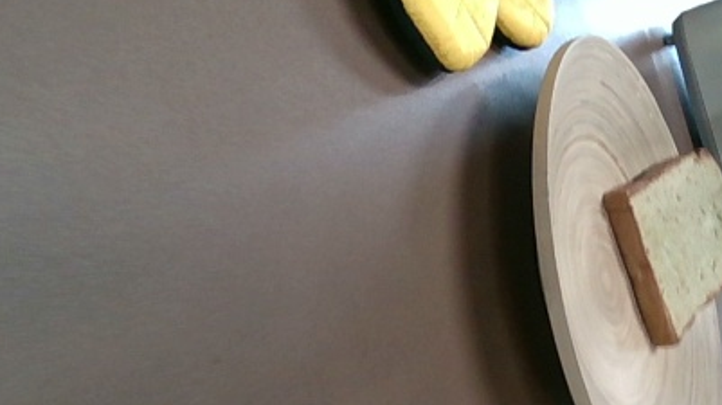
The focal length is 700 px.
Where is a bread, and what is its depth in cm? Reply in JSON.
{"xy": [670, 216], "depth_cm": 49.6}
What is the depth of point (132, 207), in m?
0.188
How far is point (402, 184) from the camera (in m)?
0.301
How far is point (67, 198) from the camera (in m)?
0.173
